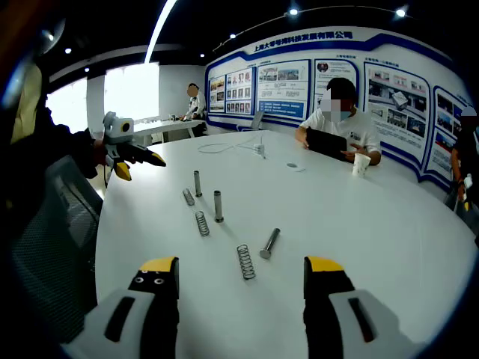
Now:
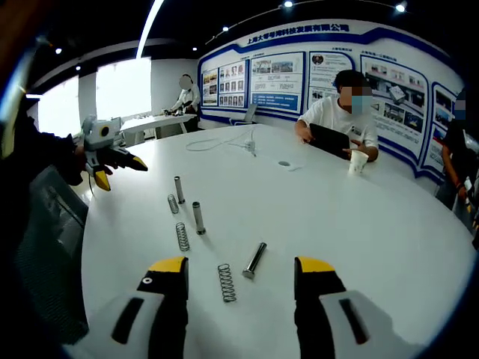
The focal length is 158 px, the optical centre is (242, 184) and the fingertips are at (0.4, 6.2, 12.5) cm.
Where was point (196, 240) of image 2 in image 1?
[214, 227]
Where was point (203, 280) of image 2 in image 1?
[221, 262]
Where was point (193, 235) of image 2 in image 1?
[212, 223]
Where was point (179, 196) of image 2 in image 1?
[197, 189]
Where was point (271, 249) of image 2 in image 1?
[283, 235]
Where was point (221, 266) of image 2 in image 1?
[240, 247]
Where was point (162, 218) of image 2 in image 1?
[177, 210]
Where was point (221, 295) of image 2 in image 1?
[240, 273]
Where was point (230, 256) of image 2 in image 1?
[247, 241]
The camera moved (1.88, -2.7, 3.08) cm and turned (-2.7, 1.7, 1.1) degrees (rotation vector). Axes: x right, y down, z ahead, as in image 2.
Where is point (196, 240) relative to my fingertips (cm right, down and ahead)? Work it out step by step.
In image 1: (214, 227)
Lens distortion: too large to triangulate
Depth by eye ≈ 23.2 cm
Right of the camera ≈ -7.2 cm
Down from the camera ≈ 8.8 cm
From the fingertips = (right, down, depth) - fingertips = (-7.2, 8.8, 23.2) - (0.4, 6.2, 12.5) = (-7.6, 2.6, 10.7) cm
Between the fingers? no
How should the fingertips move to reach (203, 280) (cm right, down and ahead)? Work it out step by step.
In image 1: (221, 262)
Lens distortion: too large to triangulate
Depth by eye ≈ 17.3 cm
Right of the camera ≈ -5.1 cm
Down from the camera ≈ 12.4 cm
From the fingertips = (right, down, depth) - fingertips = (-5.1, 12.4, 17.3) - (0.4, 6.2, 12.5) = (-5.5, 6.2, 4.8) cm
Between the fingers? no
